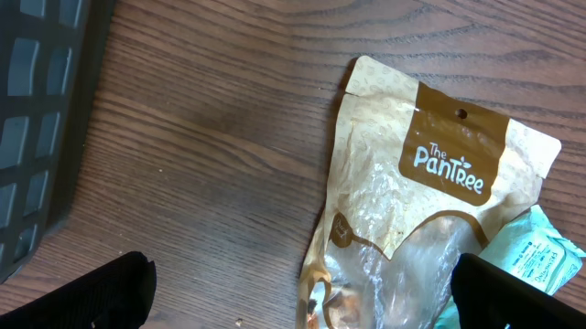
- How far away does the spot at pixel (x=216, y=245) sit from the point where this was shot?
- 23.2 cm
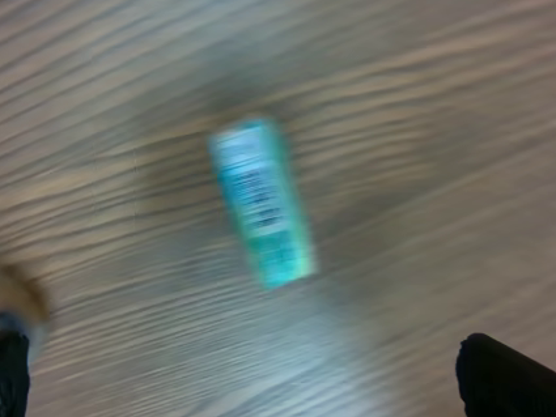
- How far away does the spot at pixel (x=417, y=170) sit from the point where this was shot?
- 24.1 cm
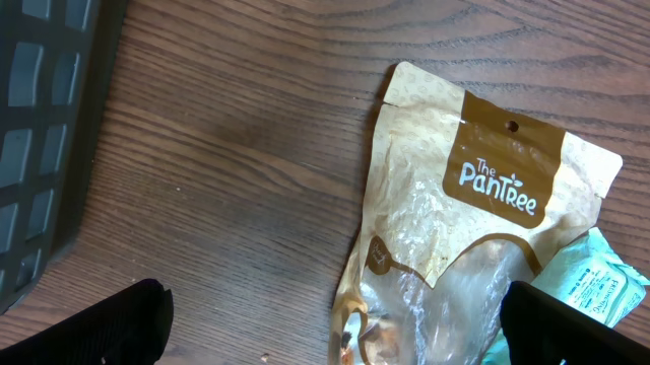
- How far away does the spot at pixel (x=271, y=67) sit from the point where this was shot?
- 20.2 cm
